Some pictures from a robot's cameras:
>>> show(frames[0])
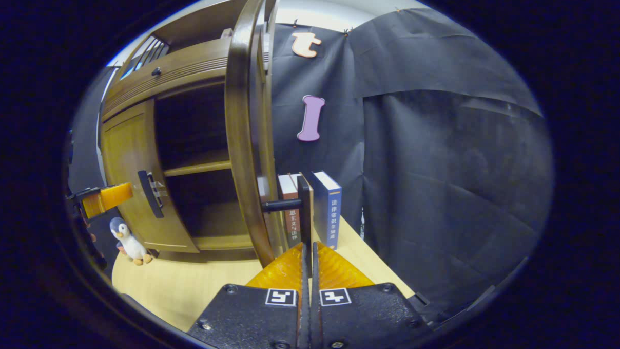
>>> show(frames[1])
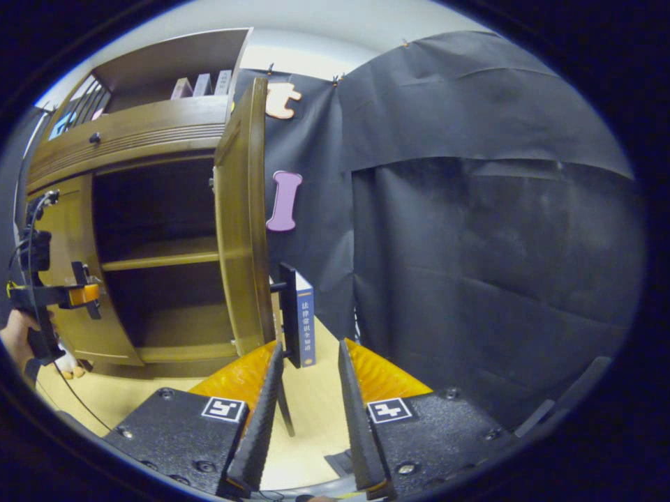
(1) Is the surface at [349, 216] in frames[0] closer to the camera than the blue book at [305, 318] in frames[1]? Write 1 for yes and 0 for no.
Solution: 0
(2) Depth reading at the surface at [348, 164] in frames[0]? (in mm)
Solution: 1086 millimetres
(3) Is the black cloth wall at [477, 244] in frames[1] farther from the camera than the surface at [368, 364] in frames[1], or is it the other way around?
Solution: the black cloth wall at [477, 244] in frames[1]
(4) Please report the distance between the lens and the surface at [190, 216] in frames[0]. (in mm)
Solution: 549 millimetres
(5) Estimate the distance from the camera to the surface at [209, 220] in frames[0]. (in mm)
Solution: 549 millimetres
